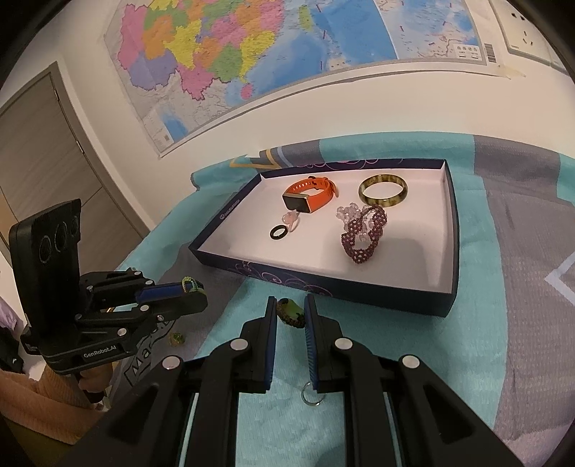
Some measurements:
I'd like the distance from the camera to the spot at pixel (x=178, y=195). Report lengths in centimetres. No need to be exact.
about 81 cm
